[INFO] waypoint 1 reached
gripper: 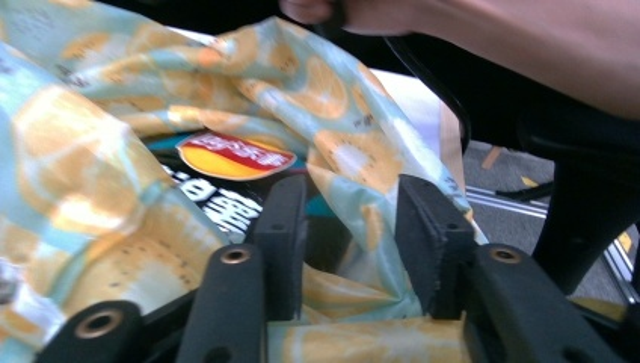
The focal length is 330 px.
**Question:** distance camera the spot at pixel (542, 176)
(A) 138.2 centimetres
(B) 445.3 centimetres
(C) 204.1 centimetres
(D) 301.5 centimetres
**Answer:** A

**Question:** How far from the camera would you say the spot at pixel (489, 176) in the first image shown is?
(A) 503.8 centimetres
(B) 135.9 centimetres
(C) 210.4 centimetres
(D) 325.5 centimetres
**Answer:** B

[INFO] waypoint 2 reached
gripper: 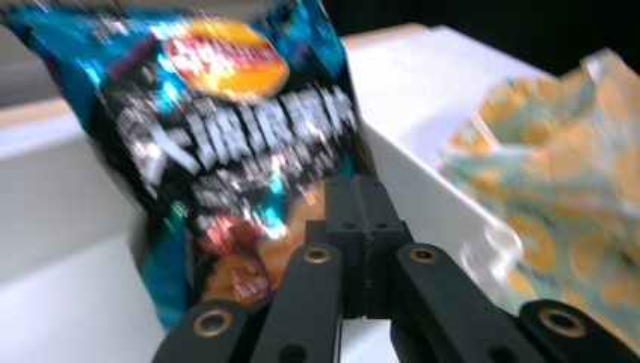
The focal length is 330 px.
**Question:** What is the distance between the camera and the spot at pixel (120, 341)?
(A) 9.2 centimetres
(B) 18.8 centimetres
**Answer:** B

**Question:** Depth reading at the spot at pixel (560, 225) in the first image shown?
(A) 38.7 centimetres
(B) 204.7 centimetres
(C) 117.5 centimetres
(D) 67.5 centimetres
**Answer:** A

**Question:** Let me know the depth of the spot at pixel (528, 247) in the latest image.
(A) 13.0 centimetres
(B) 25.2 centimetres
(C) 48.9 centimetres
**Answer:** B

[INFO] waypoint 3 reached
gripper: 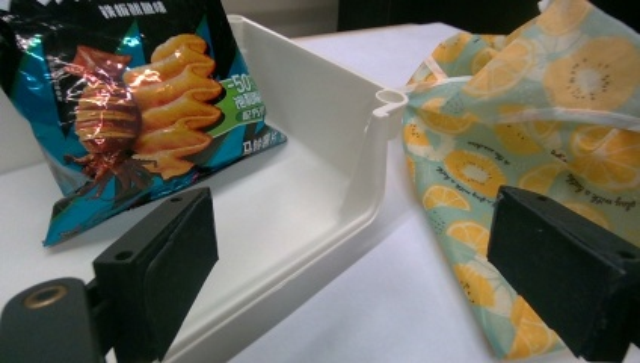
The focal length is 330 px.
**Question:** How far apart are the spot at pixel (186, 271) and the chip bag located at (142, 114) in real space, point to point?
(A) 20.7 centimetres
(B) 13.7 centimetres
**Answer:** B

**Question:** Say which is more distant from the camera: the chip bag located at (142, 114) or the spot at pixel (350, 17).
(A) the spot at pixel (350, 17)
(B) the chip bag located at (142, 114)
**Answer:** A

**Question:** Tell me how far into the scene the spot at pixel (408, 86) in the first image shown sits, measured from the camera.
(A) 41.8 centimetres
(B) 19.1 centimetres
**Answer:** A

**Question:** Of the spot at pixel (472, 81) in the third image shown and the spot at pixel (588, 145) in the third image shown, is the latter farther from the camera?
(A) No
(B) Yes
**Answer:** A

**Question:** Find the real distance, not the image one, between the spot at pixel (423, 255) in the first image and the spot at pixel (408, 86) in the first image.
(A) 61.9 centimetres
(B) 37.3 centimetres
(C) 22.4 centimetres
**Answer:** B

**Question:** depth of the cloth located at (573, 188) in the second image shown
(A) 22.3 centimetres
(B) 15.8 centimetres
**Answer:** A

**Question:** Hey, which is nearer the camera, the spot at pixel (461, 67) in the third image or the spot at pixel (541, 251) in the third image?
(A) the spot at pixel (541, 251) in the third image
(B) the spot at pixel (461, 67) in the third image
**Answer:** A

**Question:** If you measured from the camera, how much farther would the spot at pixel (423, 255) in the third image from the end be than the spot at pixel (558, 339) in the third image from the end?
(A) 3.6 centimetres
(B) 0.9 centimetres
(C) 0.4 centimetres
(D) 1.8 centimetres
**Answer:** A

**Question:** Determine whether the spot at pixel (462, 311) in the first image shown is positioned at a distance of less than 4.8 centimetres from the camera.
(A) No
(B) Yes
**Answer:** A

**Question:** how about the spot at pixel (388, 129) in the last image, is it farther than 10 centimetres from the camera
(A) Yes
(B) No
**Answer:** A

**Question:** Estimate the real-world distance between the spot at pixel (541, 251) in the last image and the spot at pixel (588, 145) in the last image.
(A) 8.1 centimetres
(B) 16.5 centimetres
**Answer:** B

